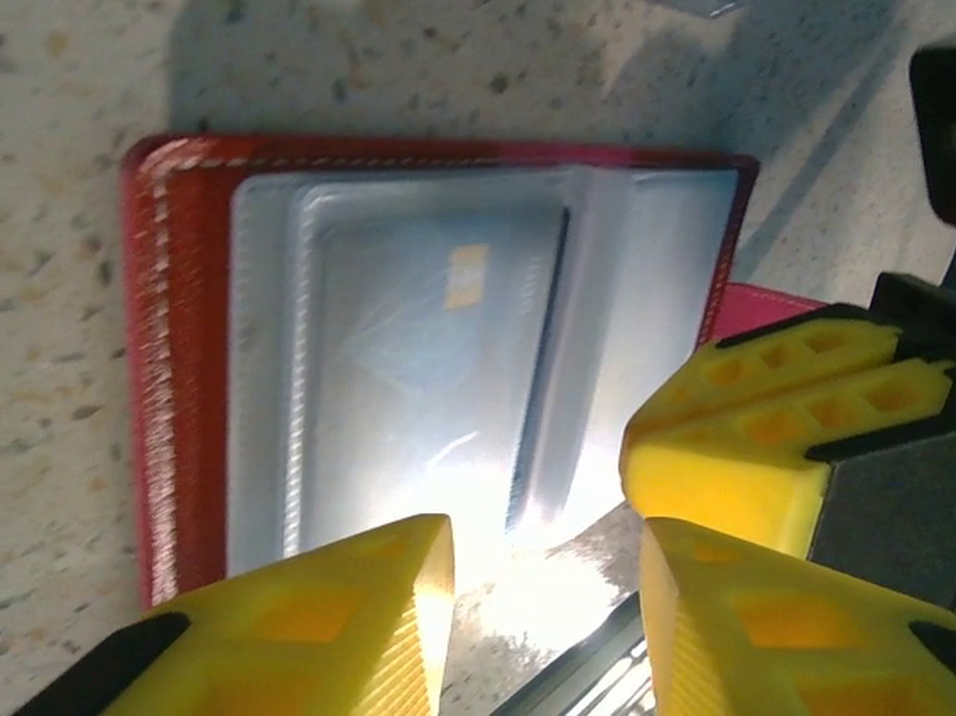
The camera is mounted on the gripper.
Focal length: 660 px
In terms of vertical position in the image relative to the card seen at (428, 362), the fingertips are further down.
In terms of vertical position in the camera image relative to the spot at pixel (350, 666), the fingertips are further up.
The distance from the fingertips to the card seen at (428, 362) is 3.6 centimetres.
